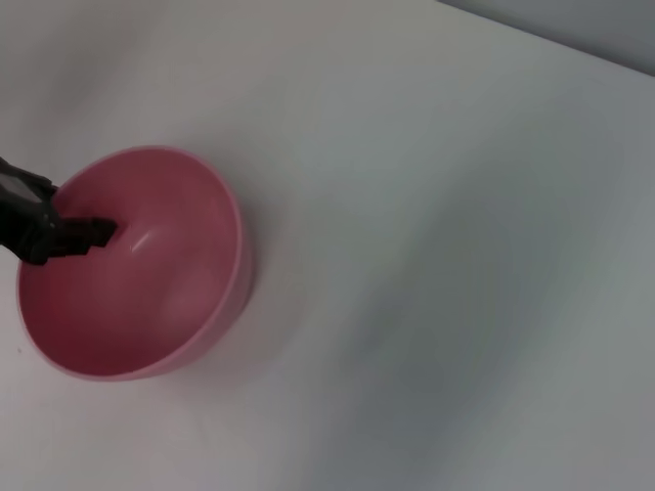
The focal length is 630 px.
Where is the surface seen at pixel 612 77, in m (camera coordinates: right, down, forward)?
(0.179, -0.097, 0.381)

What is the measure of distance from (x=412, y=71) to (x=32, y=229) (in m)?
0.248

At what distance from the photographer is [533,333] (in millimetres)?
346

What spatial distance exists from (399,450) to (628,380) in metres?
0.124

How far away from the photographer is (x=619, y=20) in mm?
391

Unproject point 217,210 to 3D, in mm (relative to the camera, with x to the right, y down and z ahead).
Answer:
(-56, -18, 385)

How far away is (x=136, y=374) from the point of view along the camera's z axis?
30.6cm

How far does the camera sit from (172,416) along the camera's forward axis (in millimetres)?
376

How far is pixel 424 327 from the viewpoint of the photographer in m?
0.360

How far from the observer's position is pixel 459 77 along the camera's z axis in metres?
0.404

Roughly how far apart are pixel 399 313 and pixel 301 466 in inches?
3.97

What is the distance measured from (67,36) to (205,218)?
0.205 meters

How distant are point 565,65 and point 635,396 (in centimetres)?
19.7

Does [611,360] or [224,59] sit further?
[224,59]

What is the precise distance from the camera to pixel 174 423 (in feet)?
1.227

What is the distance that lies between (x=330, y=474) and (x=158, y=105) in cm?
27.0

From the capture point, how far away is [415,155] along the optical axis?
39.5 cm

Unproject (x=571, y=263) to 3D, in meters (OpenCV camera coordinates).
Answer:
(0.144, 0.013, 0.354)

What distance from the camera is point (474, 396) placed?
0.343 m
